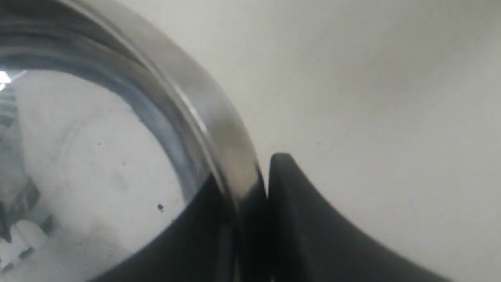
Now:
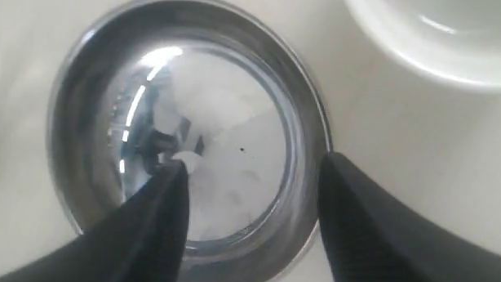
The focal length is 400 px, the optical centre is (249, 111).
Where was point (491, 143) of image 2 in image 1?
out of view
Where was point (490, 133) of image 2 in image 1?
out of view
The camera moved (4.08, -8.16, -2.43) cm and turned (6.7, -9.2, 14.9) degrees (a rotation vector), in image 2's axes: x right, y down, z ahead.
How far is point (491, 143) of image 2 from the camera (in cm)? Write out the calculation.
Match in image 1: out of view, so can't triangulate
Depth ≈ 19.9 cm
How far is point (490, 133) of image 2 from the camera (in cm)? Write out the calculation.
Match in image 1: out of view, so can't triangulate
Depth ≈ 19.9 cm
